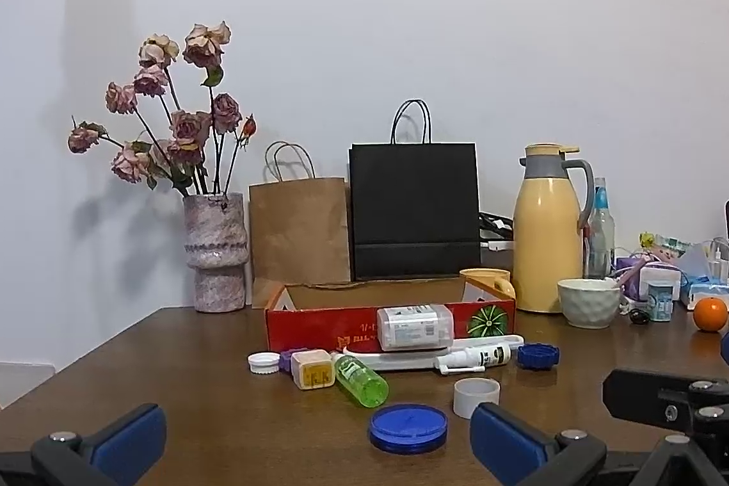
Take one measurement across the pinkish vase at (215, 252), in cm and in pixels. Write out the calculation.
True span ≈ 12.4 cm
Endpoints: (187, 254), (248, 251)
Span in pixels = √((248 − 187)² + (254 − 251)²) = 61 px
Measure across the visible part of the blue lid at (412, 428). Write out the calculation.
True span ≈ 6.5 cm
Endpoints: (369, 428), (447, 428)
Span in pixels = 447 − 369 = 78 px
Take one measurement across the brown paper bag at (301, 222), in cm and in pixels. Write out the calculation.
True span ≈ 20.6 cm
Endpoints: (249, 225), (346, 221)
Span in pixels = √((346 − 249)² + (225 − 221)²) = 97 px
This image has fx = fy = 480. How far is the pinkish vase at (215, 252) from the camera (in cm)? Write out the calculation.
Distance from the camera = focal length × true span ÷ span in pixels = 480 × 12.4 ÷ 61 = 97.6 cm
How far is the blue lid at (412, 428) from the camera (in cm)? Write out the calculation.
Distance from the camera = focal length × true span ÷ span in pixels = 480 × 6.5 ÷ 78 = 40.0 cm
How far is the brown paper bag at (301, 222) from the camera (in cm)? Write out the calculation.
Distance from the camera = focal length × true span ÷ span in pixels = 480 × 20.6 ÷ 97 = 101.9 cm
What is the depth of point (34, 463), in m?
0.080
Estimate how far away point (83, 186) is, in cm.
102.6
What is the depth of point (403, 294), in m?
0.820
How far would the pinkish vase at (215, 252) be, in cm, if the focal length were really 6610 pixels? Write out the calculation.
Distance from the camera = focal length × true span ÷ span in pixels = 6610 × 12.4 ÷ 61 = 1343.7 cm
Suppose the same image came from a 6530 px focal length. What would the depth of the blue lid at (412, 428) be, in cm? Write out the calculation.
Distance from the camera = focal length × true span ÷ span in pixels = 6530 × 6.5 ÷ 78 = 544.2 cm
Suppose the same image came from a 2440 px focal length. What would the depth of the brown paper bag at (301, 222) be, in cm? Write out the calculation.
Distance from the camera = focal length × true span ÷ span in pixels = 2440 × 20.6 ÷ 97 = 518.2 cm
